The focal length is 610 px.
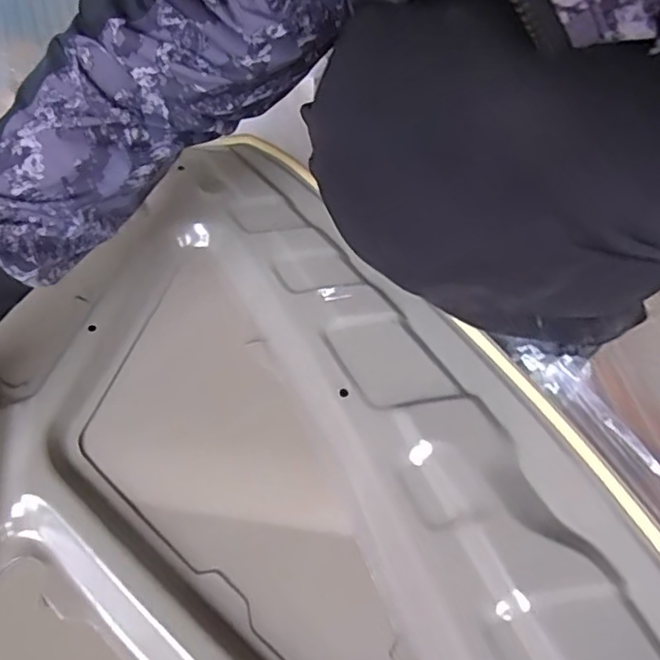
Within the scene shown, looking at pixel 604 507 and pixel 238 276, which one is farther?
pixel 238 276

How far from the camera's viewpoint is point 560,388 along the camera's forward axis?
537 mm

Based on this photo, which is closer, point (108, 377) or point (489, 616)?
point (489, 616)

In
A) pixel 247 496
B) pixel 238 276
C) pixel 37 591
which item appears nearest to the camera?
pixel 37 591

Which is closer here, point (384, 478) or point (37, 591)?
point (37, 591)

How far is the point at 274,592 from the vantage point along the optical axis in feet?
1.452

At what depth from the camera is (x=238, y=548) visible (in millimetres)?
453

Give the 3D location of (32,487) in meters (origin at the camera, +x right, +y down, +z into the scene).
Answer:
(-0.213, 0.112, 0.429)

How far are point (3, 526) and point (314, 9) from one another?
392 millimetres

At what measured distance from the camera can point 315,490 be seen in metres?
0.479

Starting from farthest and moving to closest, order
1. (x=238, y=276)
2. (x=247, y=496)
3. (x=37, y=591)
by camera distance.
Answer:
(x=238, y=276), (x=247, y=496), (x=37, y=591)

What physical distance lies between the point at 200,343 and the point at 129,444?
103mm

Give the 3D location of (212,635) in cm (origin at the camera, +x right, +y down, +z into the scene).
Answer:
(-7.9, 18.6, 41.8)

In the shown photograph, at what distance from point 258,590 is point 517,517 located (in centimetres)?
17.2

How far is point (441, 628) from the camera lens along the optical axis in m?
0.433

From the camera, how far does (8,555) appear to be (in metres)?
0.410

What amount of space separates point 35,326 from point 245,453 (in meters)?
0.212

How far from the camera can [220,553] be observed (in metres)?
0.449

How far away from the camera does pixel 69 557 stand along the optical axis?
421mm

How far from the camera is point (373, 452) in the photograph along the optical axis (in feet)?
1.580

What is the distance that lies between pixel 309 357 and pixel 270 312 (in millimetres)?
56

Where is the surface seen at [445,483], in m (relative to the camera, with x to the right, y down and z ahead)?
(0.070, 0.096, 0.463)

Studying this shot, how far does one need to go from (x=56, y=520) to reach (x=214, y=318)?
20.2cm
